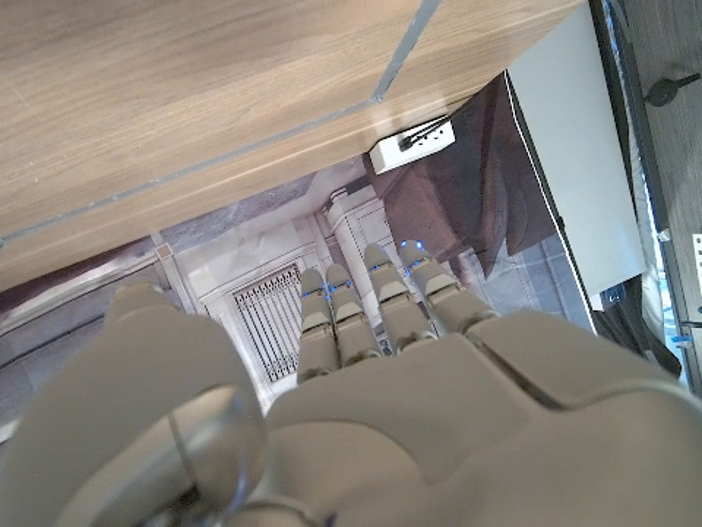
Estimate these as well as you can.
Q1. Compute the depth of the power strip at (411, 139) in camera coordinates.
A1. 0.584m

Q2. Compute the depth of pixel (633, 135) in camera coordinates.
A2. 1.539m

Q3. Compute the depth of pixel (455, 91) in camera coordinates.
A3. 0.509m

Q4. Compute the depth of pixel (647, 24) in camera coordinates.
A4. 1.374m

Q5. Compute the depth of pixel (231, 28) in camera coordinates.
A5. 0.173m

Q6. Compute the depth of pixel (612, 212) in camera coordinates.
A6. 1.628m

